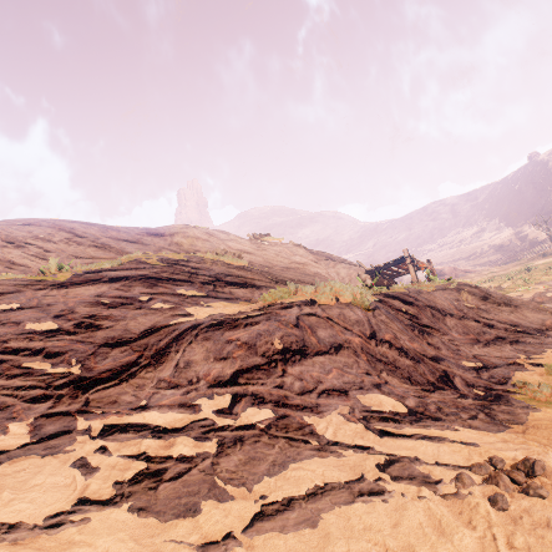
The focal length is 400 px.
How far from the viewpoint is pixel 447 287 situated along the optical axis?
35.4 feet

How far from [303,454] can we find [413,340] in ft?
11.0

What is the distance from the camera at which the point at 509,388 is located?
17.8ft

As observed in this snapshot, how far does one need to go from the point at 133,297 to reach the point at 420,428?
16.6ft

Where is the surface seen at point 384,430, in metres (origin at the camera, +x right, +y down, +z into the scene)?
(0.95, 1.35, 3.65)

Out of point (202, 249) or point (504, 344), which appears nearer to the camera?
point (504, 344)

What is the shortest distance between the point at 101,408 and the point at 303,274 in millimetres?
11006

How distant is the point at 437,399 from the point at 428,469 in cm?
188

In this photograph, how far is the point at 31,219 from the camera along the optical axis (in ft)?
41.5

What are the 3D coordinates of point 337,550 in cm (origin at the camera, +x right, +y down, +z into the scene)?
(32, 143, 223)

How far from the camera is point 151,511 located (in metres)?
2.55

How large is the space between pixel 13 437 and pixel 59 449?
21.4 inches

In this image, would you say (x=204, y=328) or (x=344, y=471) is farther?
(x=204, y=328)

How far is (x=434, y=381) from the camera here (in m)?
5.16

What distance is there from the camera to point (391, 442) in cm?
347

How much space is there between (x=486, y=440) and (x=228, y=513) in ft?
8.03

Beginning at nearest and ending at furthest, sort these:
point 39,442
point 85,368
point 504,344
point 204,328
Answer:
point 39,442, point 85,368, point 204,328, point 504,344

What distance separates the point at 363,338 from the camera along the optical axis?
5332mm

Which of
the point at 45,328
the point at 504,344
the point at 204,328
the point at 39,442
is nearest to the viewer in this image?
the point at 39,442

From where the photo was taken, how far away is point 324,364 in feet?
15.3

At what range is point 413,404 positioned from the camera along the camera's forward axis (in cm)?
432

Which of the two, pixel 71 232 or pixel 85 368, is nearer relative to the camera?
pixel 85 368

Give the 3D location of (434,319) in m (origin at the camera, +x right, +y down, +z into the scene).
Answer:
(3.04, 0.81, 7.77)
